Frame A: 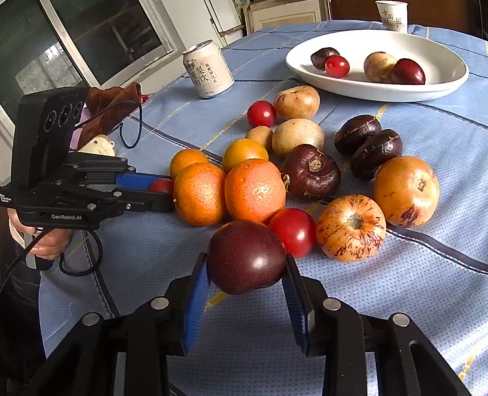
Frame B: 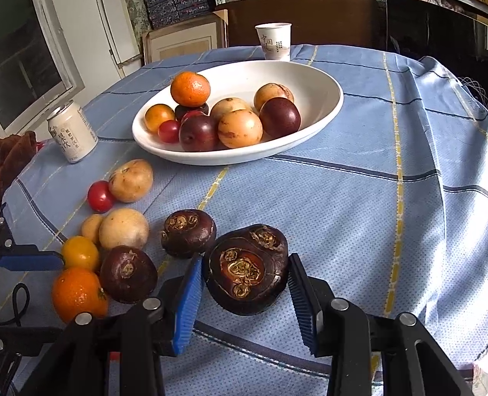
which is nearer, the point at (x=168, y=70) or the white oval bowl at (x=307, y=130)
the white oval bowl at (x=307, y=130)
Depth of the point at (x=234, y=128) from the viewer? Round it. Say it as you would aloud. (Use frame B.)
twenty centimetres
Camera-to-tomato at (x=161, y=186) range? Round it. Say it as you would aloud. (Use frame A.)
twenty centimetres
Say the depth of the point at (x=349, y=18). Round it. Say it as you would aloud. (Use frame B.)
eighty-three centimetres
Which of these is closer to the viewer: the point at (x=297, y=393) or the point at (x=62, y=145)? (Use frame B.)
the point at (x=297, y=393)
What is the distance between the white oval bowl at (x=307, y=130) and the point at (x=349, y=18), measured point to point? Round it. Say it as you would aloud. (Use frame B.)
one hundred fourteen centimetres
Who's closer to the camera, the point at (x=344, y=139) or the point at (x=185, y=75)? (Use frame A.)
the point at (x=344, y=139)
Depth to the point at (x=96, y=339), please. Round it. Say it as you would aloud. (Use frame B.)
six centimetres
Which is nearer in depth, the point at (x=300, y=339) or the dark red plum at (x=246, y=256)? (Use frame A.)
the point at (x=300, y=339)
